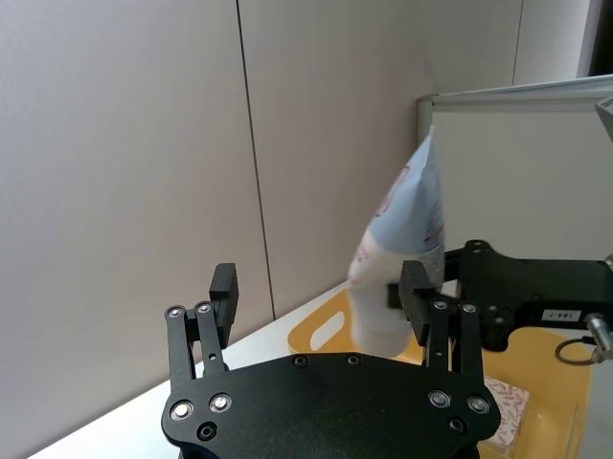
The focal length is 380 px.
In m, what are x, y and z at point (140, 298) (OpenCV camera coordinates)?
(-0.227, 0.089, 0.513)

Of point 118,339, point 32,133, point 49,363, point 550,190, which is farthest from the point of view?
point 550,190

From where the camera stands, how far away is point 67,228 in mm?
428

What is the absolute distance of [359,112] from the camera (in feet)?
2.300

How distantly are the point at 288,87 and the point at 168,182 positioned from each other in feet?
0.777

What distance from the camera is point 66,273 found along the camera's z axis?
44.1 centimetres

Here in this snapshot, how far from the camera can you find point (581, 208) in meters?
0.653

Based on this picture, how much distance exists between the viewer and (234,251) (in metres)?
0.599

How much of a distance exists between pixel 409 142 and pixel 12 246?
0.729 meters

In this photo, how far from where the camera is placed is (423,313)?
0.146 metres

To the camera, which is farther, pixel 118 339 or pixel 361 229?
pixel 361 229

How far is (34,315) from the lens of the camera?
42.9 centimetres

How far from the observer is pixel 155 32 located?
43.4 cm

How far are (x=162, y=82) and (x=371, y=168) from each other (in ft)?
1.456

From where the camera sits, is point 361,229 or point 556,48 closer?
point 361,229

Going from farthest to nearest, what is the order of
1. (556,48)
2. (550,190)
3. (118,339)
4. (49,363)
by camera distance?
(556,48) > (550,190) > (118,339) > (49,363)

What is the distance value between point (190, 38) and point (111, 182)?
0.200 m

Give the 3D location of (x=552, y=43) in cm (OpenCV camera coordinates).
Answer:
(77.6, -60.5, 118.4)

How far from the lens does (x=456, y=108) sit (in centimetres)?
76.4

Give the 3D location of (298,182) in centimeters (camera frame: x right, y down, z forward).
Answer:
(-1.5, -8.9, 65.0)

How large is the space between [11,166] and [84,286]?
0.157m

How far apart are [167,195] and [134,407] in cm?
30.8

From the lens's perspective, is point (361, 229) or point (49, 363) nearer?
point (49, 363)
